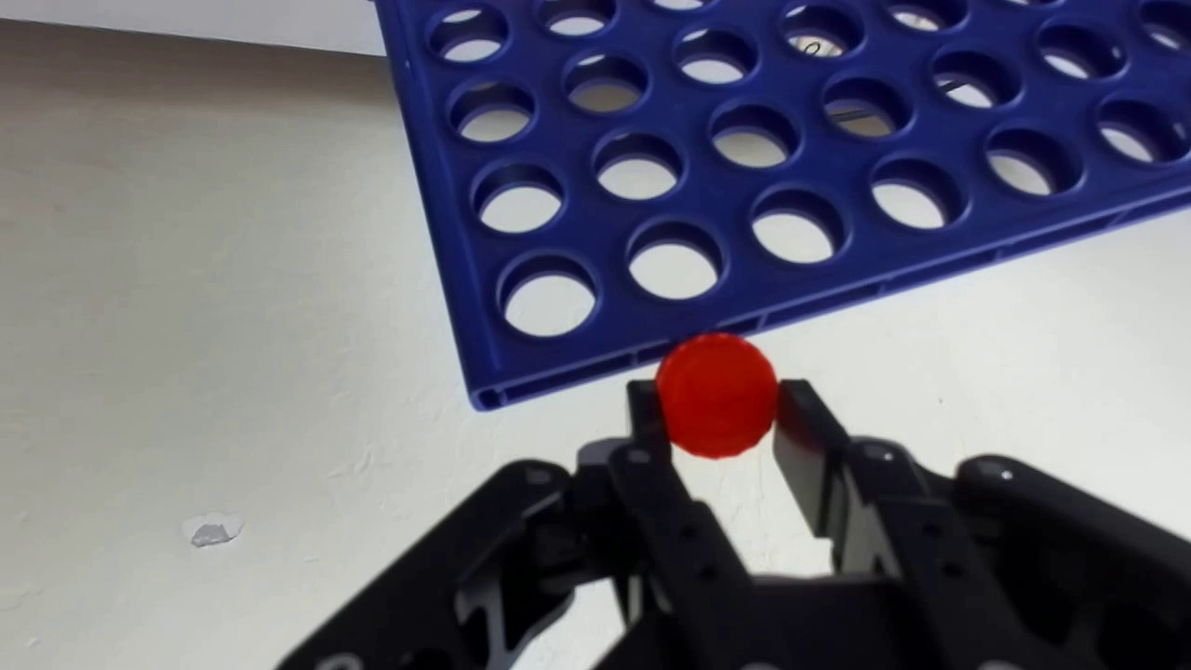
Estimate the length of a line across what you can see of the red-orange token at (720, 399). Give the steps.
Actual size ~ 2.9 cm
Edges: (705, 335), (734, 455)
Size in the image = sqrt((734 - 705)**2 + (455 - 335)**2) = 123 px
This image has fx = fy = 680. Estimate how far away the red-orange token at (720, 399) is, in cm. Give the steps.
Distance from the camera = focal length * actual size / size in the image = 680 * 2.9 / 123 = 16.0 cm
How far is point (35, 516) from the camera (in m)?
0.25
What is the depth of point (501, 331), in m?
0.17
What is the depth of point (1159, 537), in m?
0.10
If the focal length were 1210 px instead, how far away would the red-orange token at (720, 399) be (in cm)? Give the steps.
Distance from the camera = focal length * actual size / size in the image = 1210 * 2.9 / 123 = 28.5 cm
